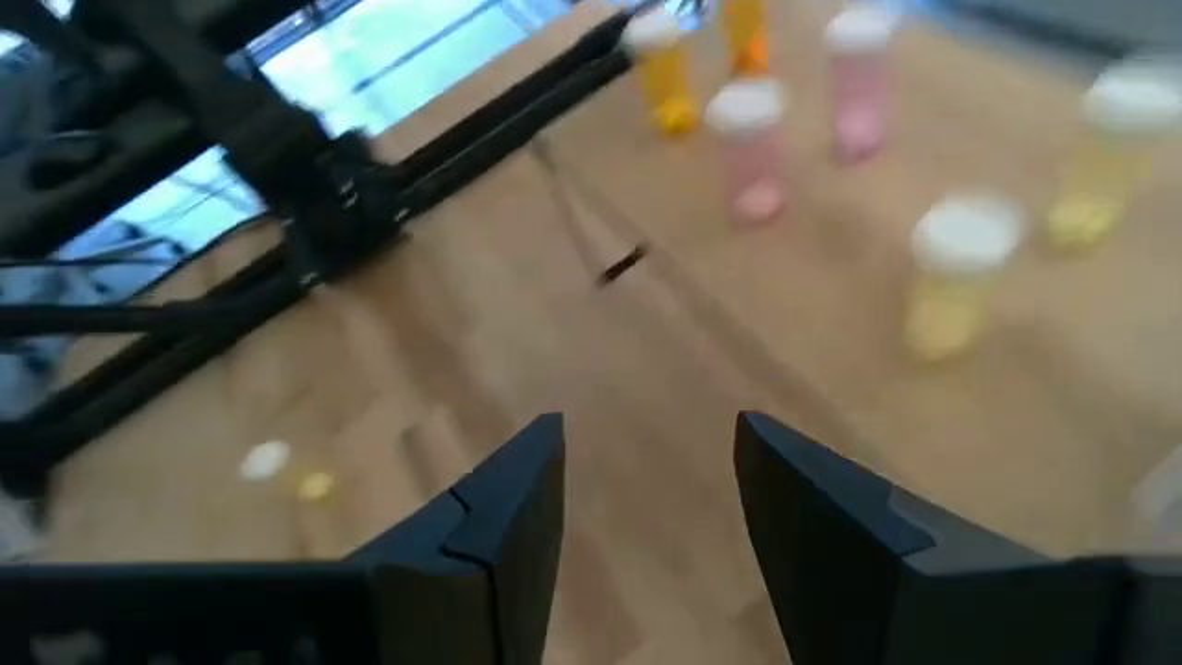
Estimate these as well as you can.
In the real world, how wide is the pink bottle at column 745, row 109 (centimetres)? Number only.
2.7

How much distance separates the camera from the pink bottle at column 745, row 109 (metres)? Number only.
0.235

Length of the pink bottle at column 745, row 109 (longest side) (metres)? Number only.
0.065

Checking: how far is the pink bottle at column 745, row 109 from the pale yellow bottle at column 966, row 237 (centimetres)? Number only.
9.8

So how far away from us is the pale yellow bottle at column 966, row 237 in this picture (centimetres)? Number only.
17.6

